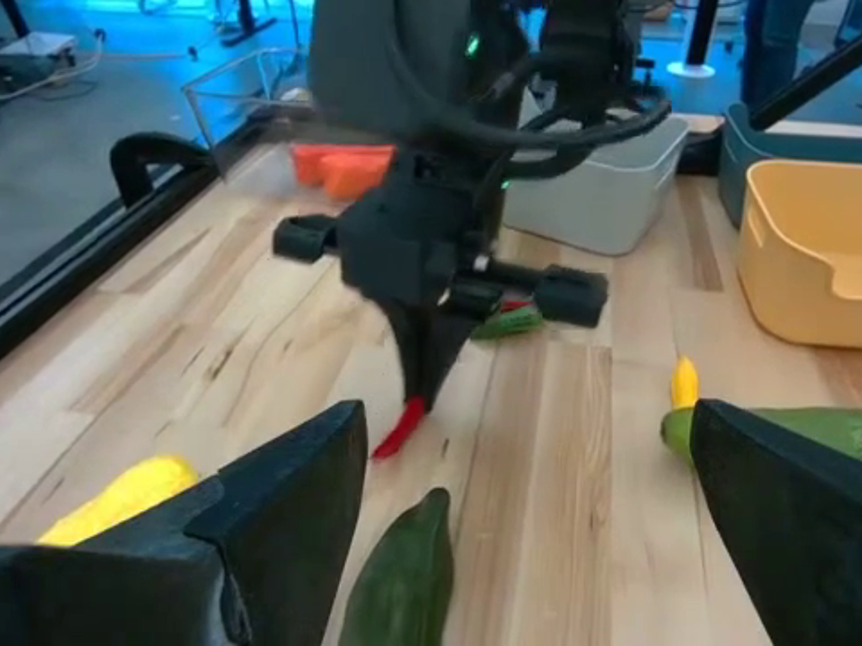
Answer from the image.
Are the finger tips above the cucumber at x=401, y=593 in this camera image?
yes
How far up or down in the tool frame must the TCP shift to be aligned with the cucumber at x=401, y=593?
down by 13.0 cm
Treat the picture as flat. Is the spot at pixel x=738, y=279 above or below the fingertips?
above
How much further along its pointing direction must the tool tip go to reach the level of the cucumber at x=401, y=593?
9.2 cm
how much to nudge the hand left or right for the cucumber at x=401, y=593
left by 4.2 cm
